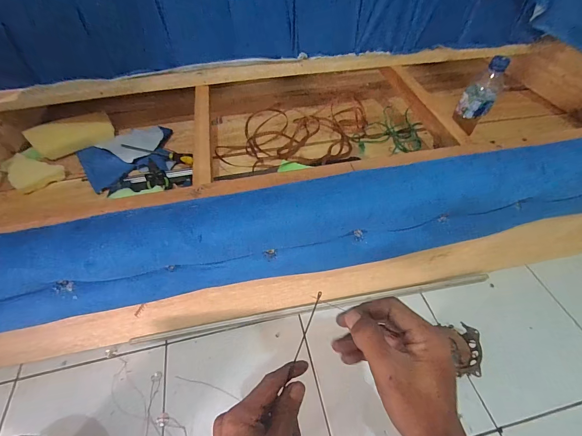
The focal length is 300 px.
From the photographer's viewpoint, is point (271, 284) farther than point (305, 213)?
Yes

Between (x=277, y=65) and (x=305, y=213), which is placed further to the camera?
(x=277, y=65)

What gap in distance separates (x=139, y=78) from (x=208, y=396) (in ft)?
2.331

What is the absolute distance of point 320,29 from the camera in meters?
0.721

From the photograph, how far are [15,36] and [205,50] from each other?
0.376m

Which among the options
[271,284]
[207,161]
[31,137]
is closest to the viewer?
[207,161]

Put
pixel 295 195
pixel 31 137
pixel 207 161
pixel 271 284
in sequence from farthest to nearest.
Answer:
pixel 31 137 → pixel 271 284 → pixel 207 161 → pixel 295 195

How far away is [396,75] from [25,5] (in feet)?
2.657

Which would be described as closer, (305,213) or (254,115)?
(305,213)

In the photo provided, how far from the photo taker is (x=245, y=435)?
260mm

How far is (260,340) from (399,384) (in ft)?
1.514

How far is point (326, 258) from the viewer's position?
51.0 cm

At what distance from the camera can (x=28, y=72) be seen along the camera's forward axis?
2.156 feet

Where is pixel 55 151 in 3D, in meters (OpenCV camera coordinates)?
(-0.573, -0.161, 0.728)

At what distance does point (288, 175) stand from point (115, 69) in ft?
1.737

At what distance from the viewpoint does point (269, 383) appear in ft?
0.984

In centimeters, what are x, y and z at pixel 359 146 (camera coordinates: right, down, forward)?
(17.2, -17.8, 74.8)

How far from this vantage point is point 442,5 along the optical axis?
2.376 ft

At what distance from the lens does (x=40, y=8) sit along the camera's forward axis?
60.0cm

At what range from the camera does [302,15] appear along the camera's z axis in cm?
69.2

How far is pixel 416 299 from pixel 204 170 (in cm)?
55.1

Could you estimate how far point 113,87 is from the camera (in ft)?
2.254

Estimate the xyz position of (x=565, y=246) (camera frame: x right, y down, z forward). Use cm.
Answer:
(67.0, 7.1, 73.1)
